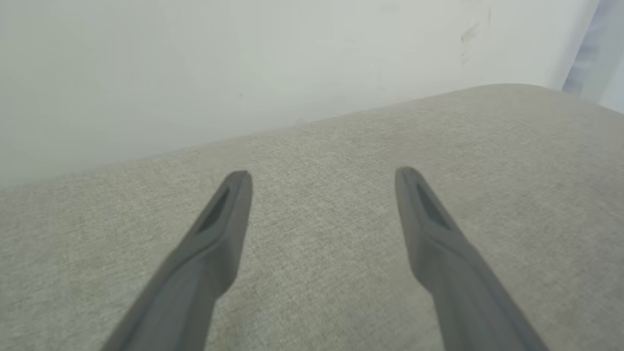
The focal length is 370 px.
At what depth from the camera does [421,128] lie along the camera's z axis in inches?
12.66

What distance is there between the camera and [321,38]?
479mm

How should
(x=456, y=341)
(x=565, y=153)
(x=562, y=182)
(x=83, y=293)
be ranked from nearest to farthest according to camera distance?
(x=456, y=341), (x=83, y=293), (x=562, y=182), (x=565, y=153)

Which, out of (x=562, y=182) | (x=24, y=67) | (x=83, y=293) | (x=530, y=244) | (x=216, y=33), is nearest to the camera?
(x=83, y=293)

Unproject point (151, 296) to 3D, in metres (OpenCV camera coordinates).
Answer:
(-0.028, 0.021, 0.066)

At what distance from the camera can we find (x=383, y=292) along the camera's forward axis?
0.166 metres

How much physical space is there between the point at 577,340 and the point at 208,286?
161 mm

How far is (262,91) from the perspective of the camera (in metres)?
0.473

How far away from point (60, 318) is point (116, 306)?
2.1 centimetres

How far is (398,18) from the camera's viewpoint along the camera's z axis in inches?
20.78

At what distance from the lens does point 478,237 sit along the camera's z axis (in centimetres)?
19.7

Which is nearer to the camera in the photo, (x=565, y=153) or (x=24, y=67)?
(x=565, y=153)

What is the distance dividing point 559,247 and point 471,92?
0.278 meters

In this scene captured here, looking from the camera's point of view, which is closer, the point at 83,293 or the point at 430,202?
the point at 430,202

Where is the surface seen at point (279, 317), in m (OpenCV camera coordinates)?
(-0.013, 0.058, 0.155)

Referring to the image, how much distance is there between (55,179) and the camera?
244 millimetres

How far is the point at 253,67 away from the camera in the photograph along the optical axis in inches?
17.68

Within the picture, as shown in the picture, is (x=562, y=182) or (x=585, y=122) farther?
(x=585, y=122)

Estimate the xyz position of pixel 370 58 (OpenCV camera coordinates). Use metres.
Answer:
(0.089, -0.180, 0.539)

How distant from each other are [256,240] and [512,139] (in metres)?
0.243

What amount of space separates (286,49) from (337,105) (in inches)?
5.00

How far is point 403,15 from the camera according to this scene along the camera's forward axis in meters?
0.529

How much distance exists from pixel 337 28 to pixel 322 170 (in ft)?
1.004
